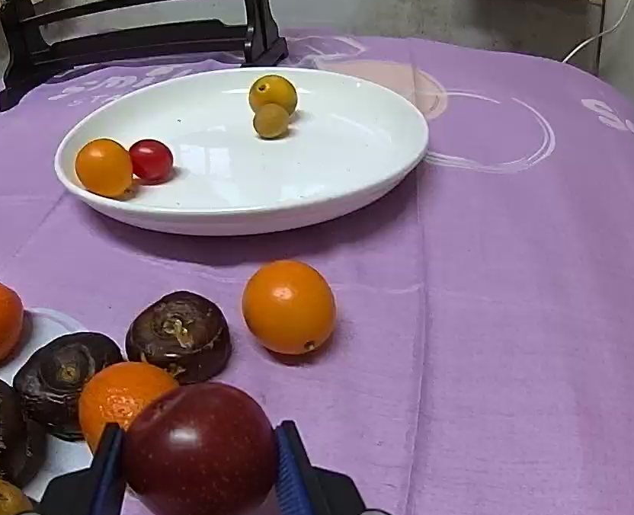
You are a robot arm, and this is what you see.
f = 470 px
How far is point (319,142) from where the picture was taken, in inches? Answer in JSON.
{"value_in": 13.5}

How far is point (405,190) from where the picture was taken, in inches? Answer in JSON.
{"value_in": 11.6}

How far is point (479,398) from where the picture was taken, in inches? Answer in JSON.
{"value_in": 6.9}

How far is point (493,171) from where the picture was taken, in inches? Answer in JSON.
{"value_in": 12.2}

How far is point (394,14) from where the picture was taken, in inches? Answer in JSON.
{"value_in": 39.6}

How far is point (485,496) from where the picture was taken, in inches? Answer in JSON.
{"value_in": 5.6}

